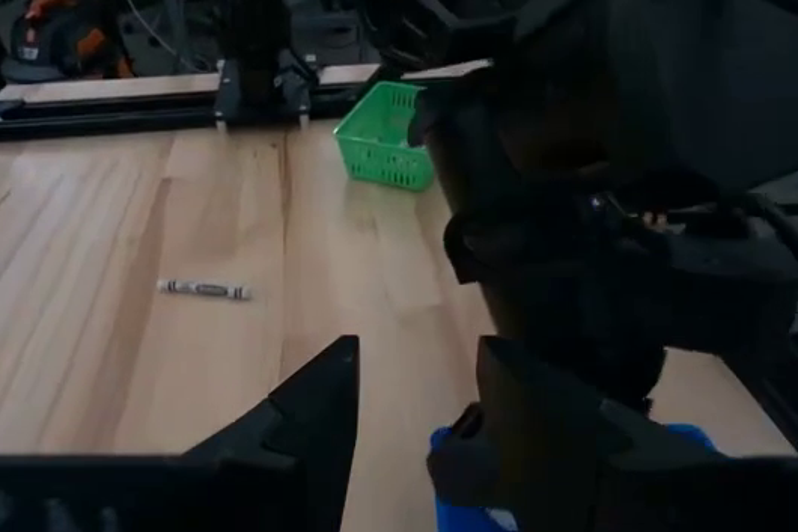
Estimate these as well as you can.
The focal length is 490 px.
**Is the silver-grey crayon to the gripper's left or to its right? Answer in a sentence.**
To grasp the silver-grey crayon, the jaws have to slide left.

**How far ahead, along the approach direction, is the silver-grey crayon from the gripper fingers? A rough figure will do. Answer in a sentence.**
The silver-grey crayon lies ahead of the gripper tips, along the gripper axis, by 12 inches.

